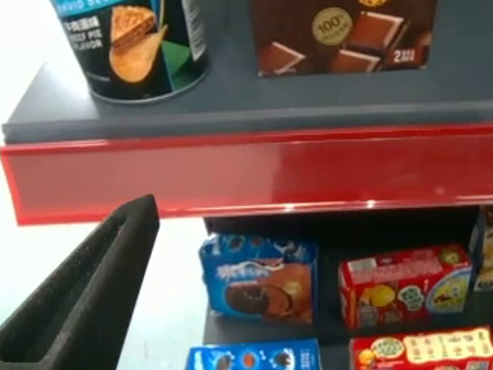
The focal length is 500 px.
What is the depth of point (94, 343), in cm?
9.4
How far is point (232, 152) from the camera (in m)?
0.24
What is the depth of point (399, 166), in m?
0.24
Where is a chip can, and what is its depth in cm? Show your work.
Position in the image: (126, 6)
Edge pixels: (65, 34), (204, 34)
Size in the image = 204 - 65 = 139 px
True size ≈ 6.3 cm
Distance from the camera = focal length * true size / size in the image = 500 * 6.3 / 139 = 22.7 cm
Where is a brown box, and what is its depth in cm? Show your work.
Position in the image: (343, 18)
Edge pixels: (252, 21), (433, 21)
Size in the image = 433 - 252 = 181 px
True size ≈ 8.6 cm
Distance from the camera = focal length * true size / size in the image = 500 * 8.6 / 181 = 23.8 cm
